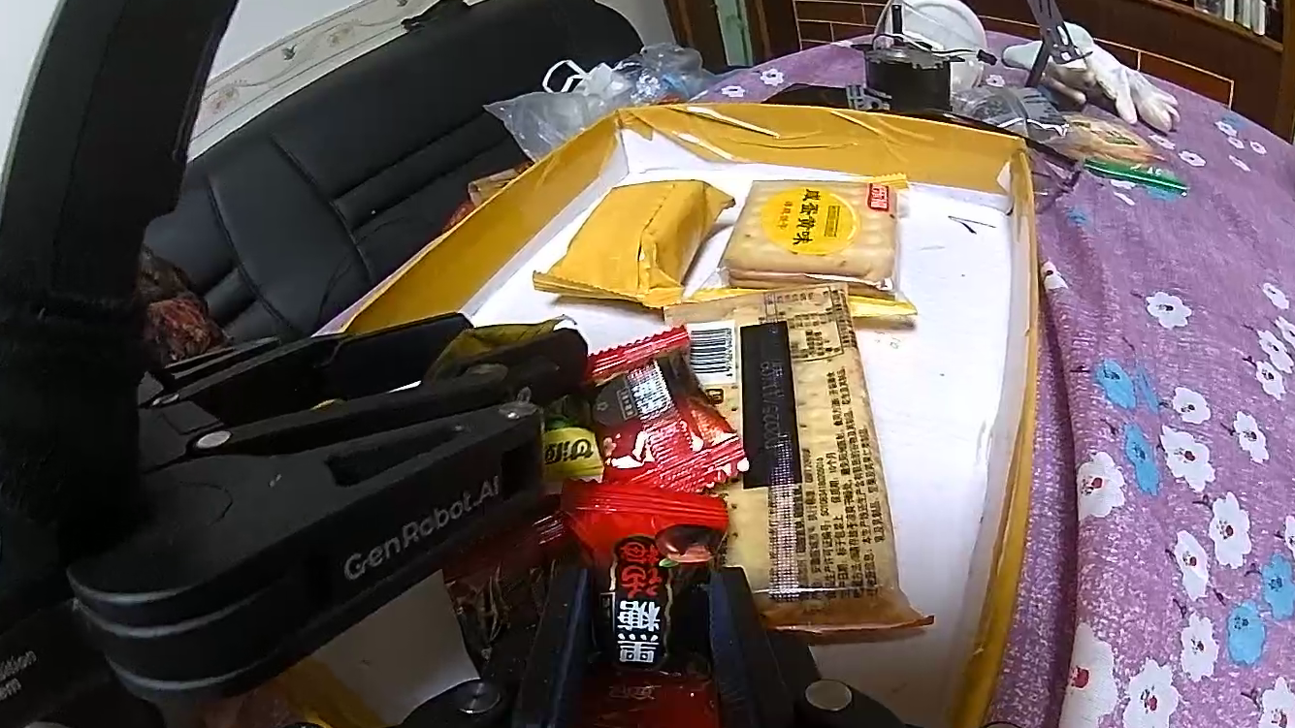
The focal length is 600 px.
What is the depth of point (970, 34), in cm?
33.7
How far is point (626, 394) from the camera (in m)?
0.16
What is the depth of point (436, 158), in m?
1.03
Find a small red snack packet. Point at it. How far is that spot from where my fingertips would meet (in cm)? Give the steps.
Where the fingertips would meet: at (649, 593), depth ≈ 12.9 cm
Small red snack packet: at (663, 433), depth ≈ 14.7 cm
Forward = object depth − fingertip depth = 14.7 − 12.9 = 1.8 cm
Right of the fingertips ≈ 0.4 cm
Down from the fingertips ≈ -3.5 cm
Straight-line distance = √(forward² + right² + down²) = √(1.8² + 0.4² + (-3.5)²) = 4.0 cm
